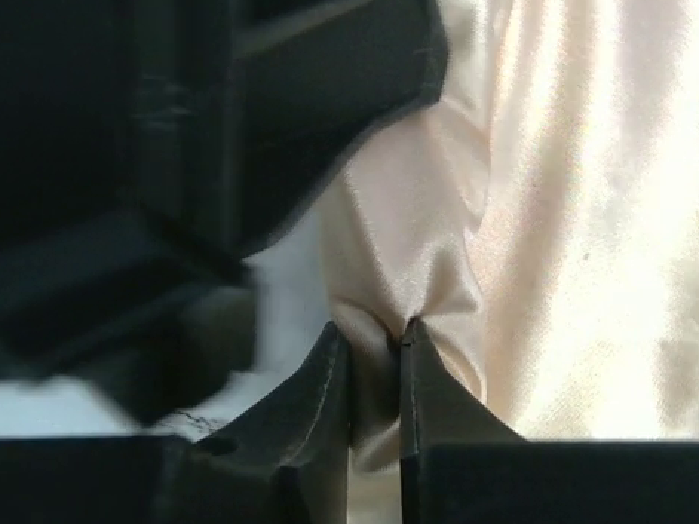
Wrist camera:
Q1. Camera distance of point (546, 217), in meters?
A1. approximately 0.150 meters

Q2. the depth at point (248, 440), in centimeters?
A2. approximately 7.9 centimeters

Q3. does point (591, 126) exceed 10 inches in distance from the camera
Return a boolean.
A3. false

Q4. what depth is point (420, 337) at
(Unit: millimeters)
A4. approximately 130 millimeters

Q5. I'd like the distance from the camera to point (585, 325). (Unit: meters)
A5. approximately 0.161 meters

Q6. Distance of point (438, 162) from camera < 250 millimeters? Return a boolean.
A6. true

